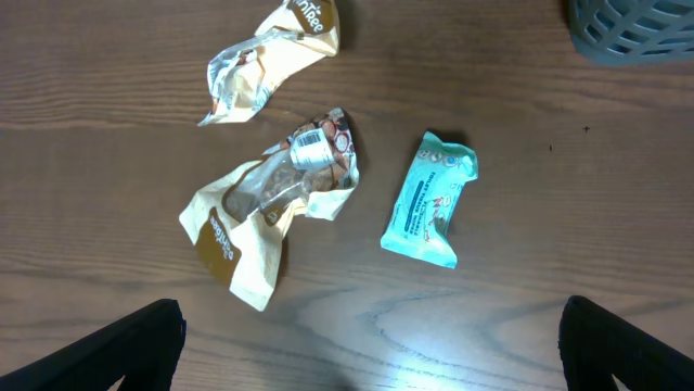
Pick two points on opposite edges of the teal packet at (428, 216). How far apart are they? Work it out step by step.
Real size ≈ 11.5 cm
Edge pixels: (416, 259), (451, 142)
Size in the image = √((451 − 416)² + (259 − 142)²) = 122 px
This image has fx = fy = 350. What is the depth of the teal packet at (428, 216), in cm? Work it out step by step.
Distance = focal length × real size / size in the image = 350 × 11.5 / 122 = 33.0 cm
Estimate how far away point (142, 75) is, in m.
0.44
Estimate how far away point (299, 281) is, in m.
0.38
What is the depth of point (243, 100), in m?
0.38
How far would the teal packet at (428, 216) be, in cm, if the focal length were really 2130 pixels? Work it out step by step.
Distance = focal length × real size / size in the image = 2130 × 11.5 / 122 = 200.8 cm
